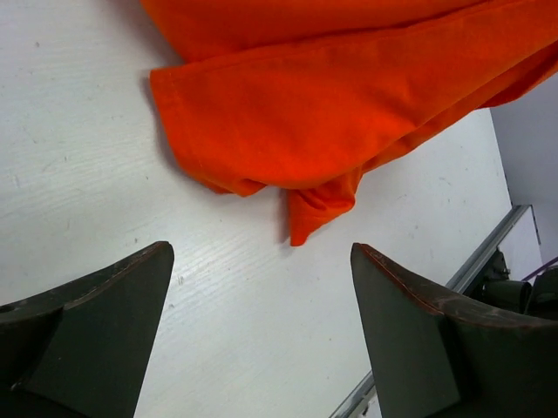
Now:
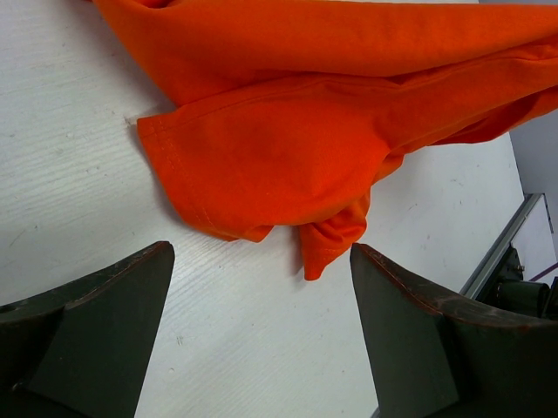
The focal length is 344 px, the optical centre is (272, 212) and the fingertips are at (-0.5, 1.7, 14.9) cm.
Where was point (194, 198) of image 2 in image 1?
[193, 146]
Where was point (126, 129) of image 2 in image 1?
[139, 79]
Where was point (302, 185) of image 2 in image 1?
[295, 147]
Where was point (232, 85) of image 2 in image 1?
[237, 47]
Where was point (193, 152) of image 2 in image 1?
[195, 106]
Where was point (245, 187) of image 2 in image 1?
[240, 144]
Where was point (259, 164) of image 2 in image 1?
[253, 125]
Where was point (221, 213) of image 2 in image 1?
[216, 165]
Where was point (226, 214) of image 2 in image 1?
[220, 167]
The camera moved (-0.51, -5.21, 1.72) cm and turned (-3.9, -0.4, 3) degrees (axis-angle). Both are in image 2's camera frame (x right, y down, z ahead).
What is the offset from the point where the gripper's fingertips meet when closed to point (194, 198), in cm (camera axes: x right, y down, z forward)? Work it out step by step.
In image 1: (193, 146)
Lens distortion: small
With the camera's turn undone = (193, 146) rotated by (3.9, 0.4, -3) degrees = (190, 126)
Shift in y = 126 - 198 = -72 px
Pixels from centre = 126 - 212 = -86 px
Depth = (focal length * move down - pixels from centre * move ahead) / shift = (344 * (-5.21) - (-86) * 1.72) / (-72) = (-1792.24 - (-147.92)) / (-72) = -1644.32 / (-72) = 22.8 cm
Right of the camera = (x - centre x) * depth / focal length = (194 - 272) * 22.8 / 344 = -5.2 cm
Down from the camera = (y - centre y) * depth / focal length = (198 - 212) * 22.8 / 344 = -0.9 cm
Offset = (right, down, depth) - fingertips = (-5.2, -0.9, 22.8) - (-0.5, 1.7, 14.9) = (-4.7, -2.6, 7.9) cm
Is that point where the fingertips would close? no
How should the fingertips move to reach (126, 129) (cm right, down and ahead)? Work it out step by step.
In image 1: (139, 79)
Lens distortion: small
With the camera's turn undone = (139, 79) rotated by (3.9, 0.4, -3) degrees = (130, 59)
Shift in y = 59 - 129 = -70 px
Pixels from centre = 59 - 212 = -153 px
Depth = (focal length * move down - pixels from centre * move ahead) / shift = (344 * (-5.21) - (-153) * 1.72) / (-70) = (-1792.24 - (-263.16)) / (-70) = -1529.08 / (-70) = 21.8 cm
Right of the camera = (x - centre x) * depth / focal length = (126 - 272) * 21.8 / 344 = -9.3 cm
Down from the camera = (y - centre y) * depth / focal length = (129 - 212) * 21.8 / 344 = -5.3 cm
Offset = (right, down, depth) - fingertips = (-9.3, -5.3, 21.8) - (-0.5, 1.7, 14.9) = (-8.8, -7.0, 6.9) cm
Is that point where the fingertips would close? no
